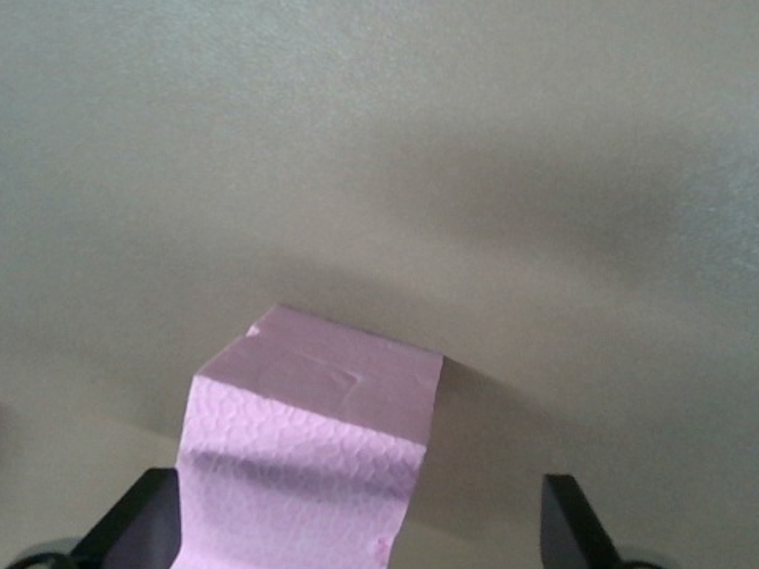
up or down, tool frame, gripper line to the pink block at (308, 414), how far
Round it. Spell it out.
Answer:
up: three centimetres
What's the sideways correction so the jaws line up with the pink block at (308, 414)? Round it. Spell it out.
Answer:
left: one centimetre
